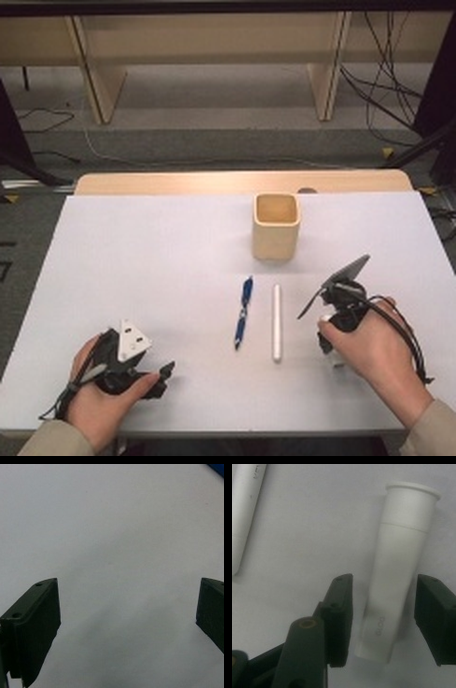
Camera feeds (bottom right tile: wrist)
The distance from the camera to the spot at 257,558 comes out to 13.3 cm.
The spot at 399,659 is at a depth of 12.7 cm.
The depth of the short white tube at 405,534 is 9.2 cm.
